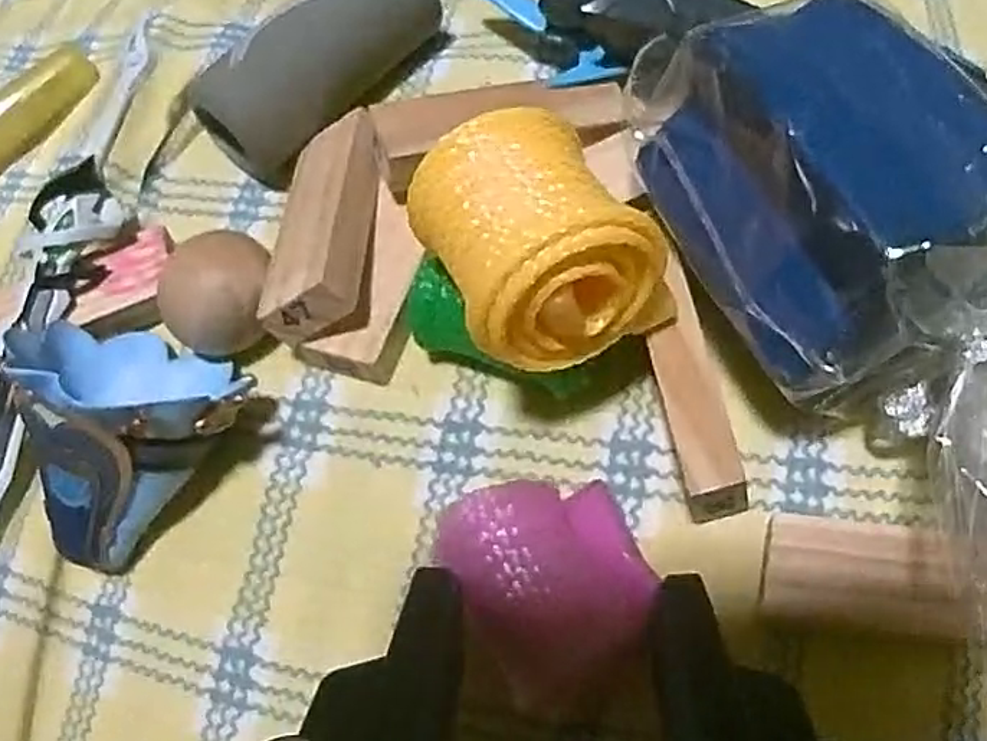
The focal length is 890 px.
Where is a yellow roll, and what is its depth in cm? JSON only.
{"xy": [556, 269], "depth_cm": 11.4}
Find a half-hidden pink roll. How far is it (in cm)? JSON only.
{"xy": [556, 580], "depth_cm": 12.0}
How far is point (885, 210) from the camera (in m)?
0.11
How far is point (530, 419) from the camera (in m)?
0.15
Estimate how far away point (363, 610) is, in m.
0.14
